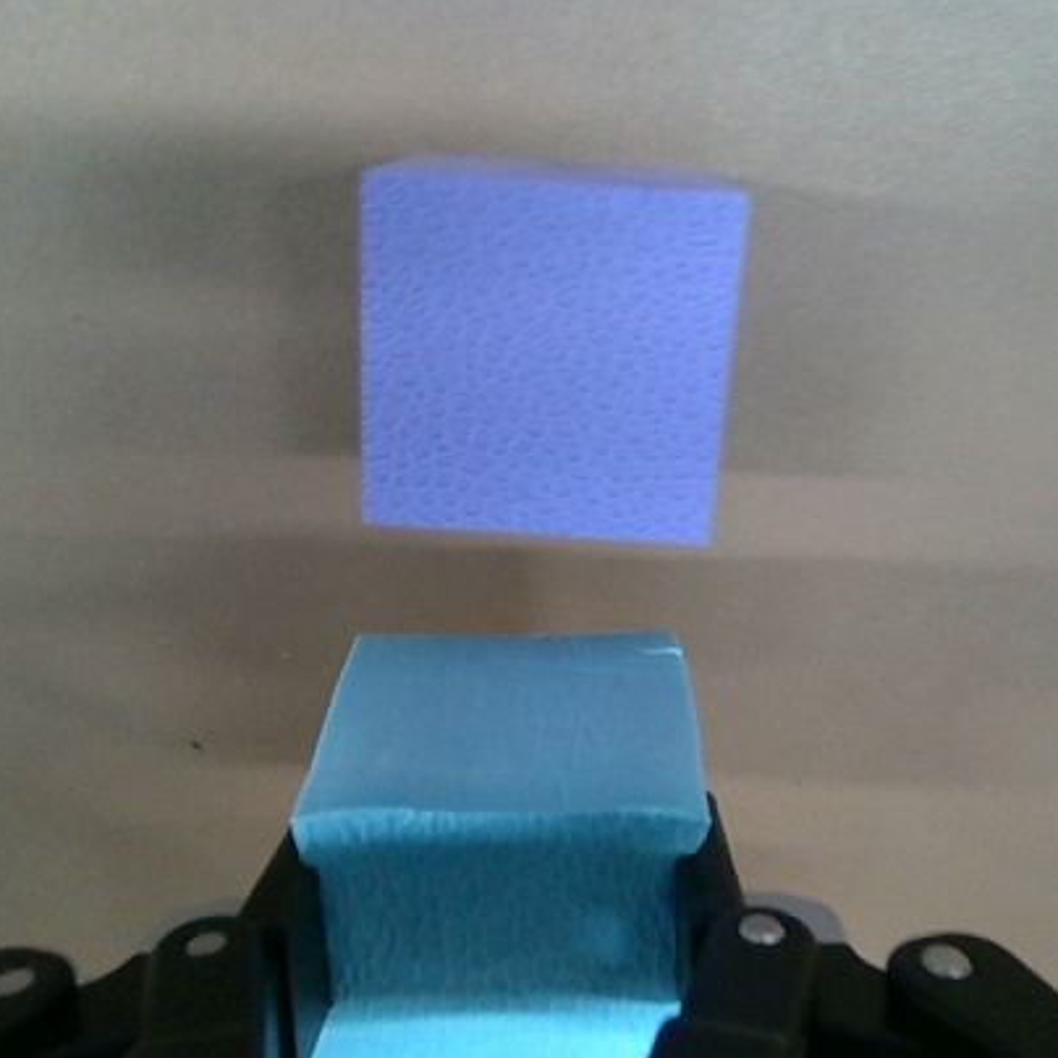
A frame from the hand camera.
(1) Let's figure out how wide the purple block at pixel x=556, y=349 is. (Unit: centimetres)
Solution: Around 6.0 centimetres
(2) Which object has the greater depth, the blue block at pixel x=501, y=844 or the purple block at pixel x=556, y=349?
Solution: The purple block
